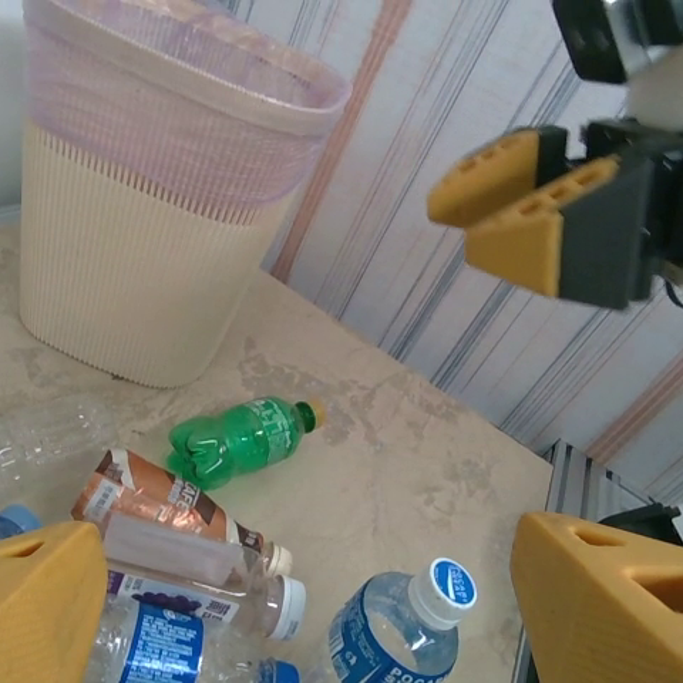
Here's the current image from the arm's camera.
> Relative to the small green bottle located at (235, 440), is the camera's pointing error a rightward one?
Yes
> Which side should I shove the small green bottle located at (235, 440) from, left or right, so it slides out of the frame across the more distant side edge?
Left
